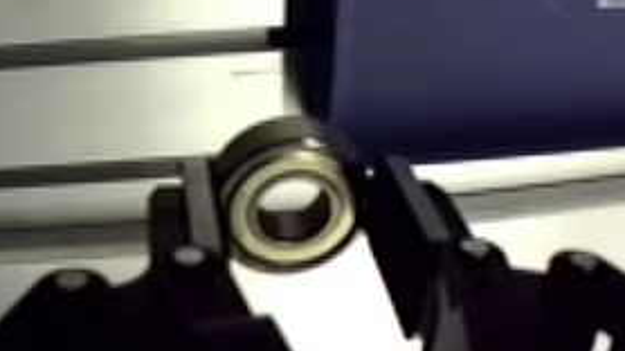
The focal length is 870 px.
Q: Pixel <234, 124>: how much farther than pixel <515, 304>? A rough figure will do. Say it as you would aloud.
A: eight inches
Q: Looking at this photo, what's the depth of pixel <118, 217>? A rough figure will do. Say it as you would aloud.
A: thirteen inches
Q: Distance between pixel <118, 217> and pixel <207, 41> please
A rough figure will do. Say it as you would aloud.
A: three inches
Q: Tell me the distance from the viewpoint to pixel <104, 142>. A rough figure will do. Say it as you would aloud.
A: twelve inches
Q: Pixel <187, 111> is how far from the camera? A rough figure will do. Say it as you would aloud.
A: twelve inches
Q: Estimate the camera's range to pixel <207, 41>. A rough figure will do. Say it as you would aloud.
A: twelve inches
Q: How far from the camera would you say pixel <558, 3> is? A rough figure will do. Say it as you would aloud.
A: thirteen inches
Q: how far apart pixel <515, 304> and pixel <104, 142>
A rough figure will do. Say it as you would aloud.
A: nine inches
